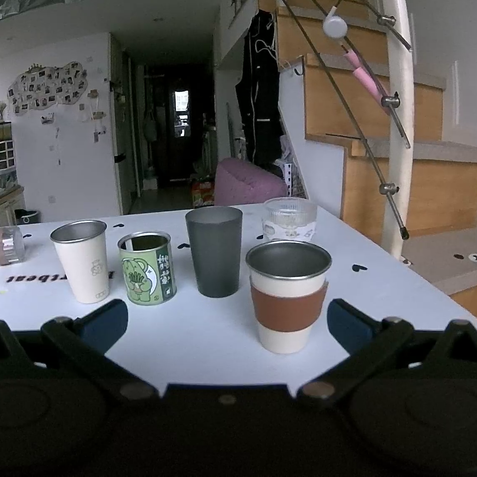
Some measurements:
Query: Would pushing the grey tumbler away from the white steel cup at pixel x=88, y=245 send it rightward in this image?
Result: Yes
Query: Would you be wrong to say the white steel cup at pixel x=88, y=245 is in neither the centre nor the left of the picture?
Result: Yes
